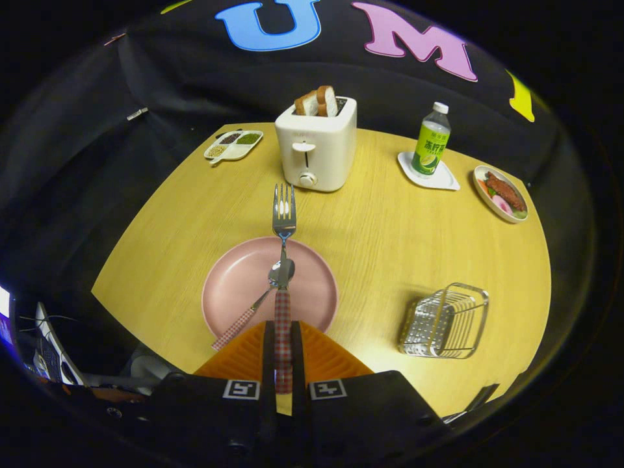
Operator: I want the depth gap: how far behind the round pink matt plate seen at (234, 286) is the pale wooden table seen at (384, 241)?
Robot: Roughly 4.9 centimeters.
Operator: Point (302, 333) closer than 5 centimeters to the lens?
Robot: No.
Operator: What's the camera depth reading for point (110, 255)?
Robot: I'd say 35.3 centimeters.
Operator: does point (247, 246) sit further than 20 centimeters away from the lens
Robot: Yes.
